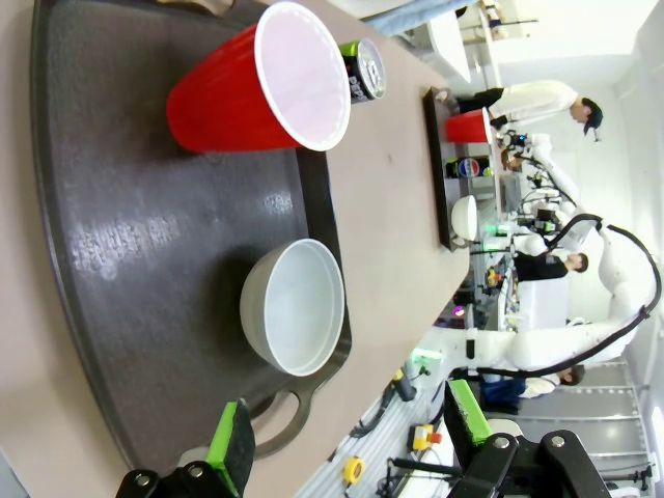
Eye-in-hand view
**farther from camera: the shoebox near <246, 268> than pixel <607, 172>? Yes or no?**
not in the image

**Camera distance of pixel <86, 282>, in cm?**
19.4

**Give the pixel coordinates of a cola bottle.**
not in the image

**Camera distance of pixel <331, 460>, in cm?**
69.9

